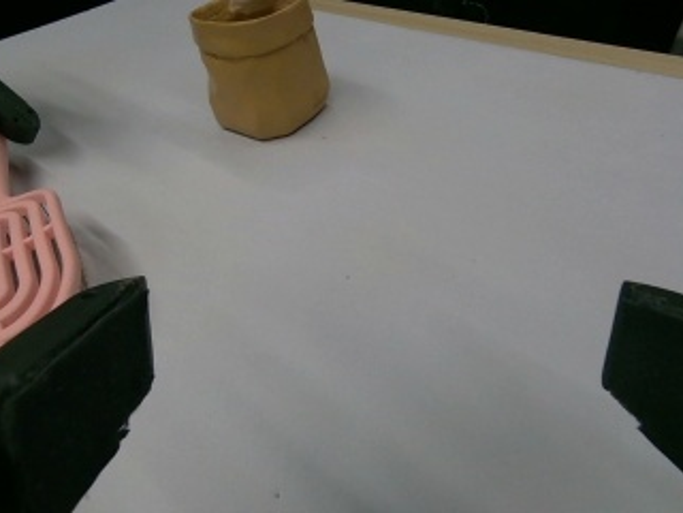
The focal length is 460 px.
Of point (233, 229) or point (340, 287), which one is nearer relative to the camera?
point (340, 287)

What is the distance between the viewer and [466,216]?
0.804ft

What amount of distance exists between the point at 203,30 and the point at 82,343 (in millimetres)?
256

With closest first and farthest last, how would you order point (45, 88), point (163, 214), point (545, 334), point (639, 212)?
point (545, 334)
point (639, 212)
point (163, 214)
point (45, 88)

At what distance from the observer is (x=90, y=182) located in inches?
11.64

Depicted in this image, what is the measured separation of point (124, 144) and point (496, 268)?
266 millimetres

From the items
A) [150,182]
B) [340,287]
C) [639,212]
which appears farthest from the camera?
[150,182]

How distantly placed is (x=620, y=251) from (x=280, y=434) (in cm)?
17.5

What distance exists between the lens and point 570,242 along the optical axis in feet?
0.74

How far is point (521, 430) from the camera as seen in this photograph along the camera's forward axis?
0.537ft

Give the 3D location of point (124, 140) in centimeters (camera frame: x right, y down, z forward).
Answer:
(-15.7, -8.4, 33.0)

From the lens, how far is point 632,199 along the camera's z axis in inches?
9.60

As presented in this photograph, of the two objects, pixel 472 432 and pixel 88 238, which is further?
pixel 88 238

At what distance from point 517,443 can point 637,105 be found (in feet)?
0.85

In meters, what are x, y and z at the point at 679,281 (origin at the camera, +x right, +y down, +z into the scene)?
(0.147, 0.011, 0.204)

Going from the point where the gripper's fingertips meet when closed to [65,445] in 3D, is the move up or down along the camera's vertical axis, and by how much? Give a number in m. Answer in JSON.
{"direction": "down", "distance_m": 0.017}

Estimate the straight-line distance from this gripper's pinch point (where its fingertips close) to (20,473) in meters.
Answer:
0.08

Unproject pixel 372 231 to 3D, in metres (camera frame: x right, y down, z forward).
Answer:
(0.016, -0.013, 0.242)

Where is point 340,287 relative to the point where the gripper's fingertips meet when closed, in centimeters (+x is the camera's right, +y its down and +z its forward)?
(-0.7, 0.6, 10.5)

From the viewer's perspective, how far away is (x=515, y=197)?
0.831 feet

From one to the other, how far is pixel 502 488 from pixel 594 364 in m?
0.06

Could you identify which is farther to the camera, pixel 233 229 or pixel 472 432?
pixel 233 229

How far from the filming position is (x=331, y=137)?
30.9cm

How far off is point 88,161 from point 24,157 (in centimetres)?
5.5

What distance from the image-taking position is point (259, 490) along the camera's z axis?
0.512 ft

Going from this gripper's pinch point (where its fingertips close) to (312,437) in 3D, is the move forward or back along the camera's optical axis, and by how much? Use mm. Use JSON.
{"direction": "forward", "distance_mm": 55}

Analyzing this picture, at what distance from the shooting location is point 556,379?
17.6 cm
